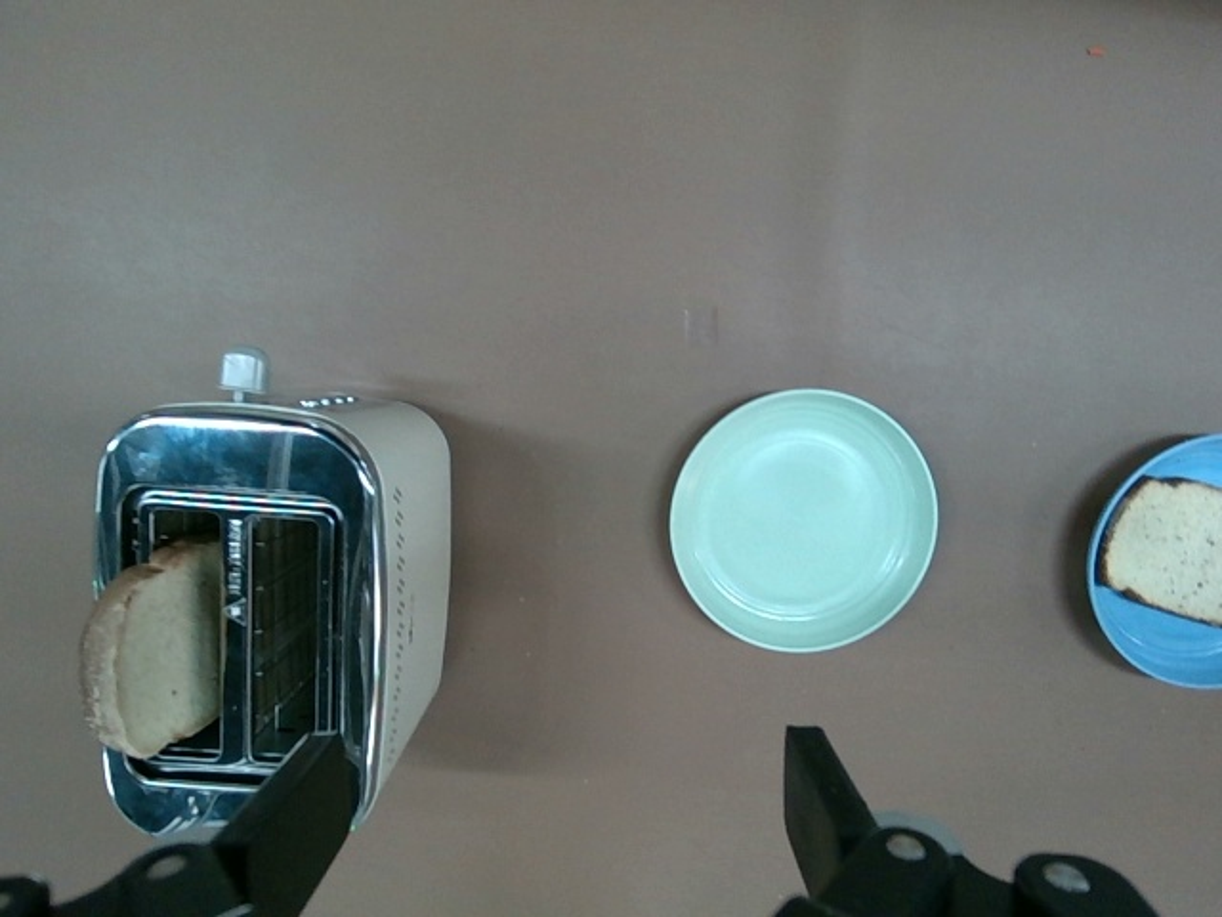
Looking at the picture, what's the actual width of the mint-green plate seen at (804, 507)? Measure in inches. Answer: 7.8 inches
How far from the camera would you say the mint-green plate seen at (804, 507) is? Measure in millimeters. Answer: 563 millimeters
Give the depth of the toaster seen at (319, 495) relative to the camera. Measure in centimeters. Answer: 38.2 centimeters
